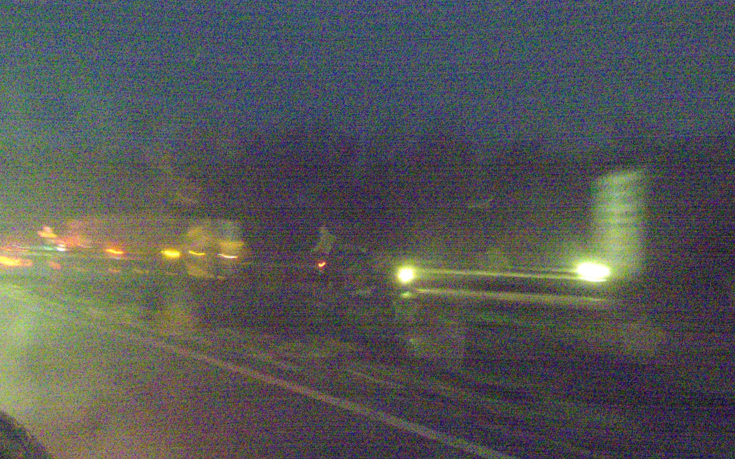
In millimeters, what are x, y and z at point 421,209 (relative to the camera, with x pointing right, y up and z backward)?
(9415, 3426, -73287)

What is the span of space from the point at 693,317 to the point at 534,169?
61844 millimetres

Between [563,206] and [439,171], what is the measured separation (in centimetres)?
1596

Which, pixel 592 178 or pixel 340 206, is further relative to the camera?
pixel 340 206

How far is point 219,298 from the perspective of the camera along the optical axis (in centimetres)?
1427

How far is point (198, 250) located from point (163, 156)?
1388 inches

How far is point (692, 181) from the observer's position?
21.7ft

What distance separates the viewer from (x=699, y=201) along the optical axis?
6452 millimetres

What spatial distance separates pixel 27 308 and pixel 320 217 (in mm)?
50975

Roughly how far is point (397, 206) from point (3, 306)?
4825 centimetres

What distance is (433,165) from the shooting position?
5511 cm

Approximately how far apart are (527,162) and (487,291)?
178 ft

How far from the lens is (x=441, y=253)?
4569 cm

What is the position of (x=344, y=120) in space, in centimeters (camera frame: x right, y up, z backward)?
(-12, 55, -218)

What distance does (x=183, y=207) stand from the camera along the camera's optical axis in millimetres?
71783

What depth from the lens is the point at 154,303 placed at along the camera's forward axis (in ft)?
40.0

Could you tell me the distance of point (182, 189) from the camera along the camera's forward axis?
70.4 metres

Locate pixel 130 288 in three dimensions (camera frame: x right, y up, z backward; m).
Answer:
(-9.18, -2.23, -15.81)

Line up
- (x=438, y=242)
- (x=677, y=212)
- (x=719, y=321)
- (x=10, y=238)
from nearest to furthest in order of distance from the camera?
1. (x=719, y=321)
2. (x=677, y=212)
3. (x=10, y=238)
4. (x=438, y=242)

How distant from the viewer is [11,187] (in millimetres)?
66004

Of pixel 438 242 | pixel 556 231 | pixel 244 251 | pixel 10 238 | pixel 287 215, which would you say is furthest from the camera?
pixel 287 215

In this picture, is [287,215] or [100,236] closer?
[100,236]

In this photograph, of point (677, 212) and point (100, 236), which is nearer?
point (677, 212)
